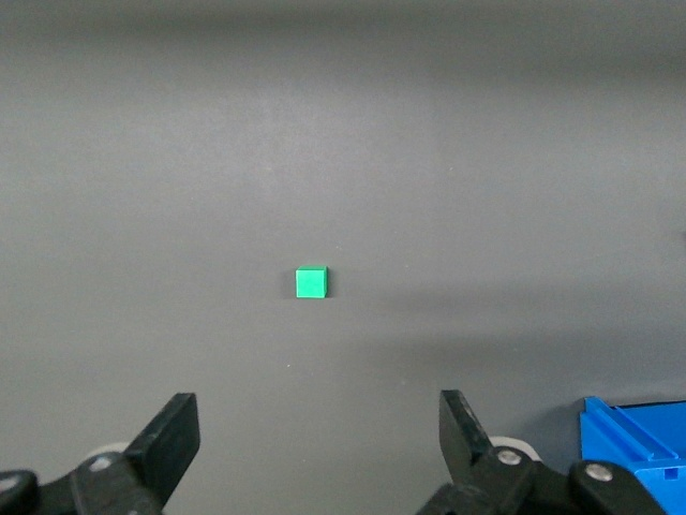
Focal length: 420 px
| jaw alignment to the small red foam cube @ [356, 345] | Not found |
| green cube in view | Yes |
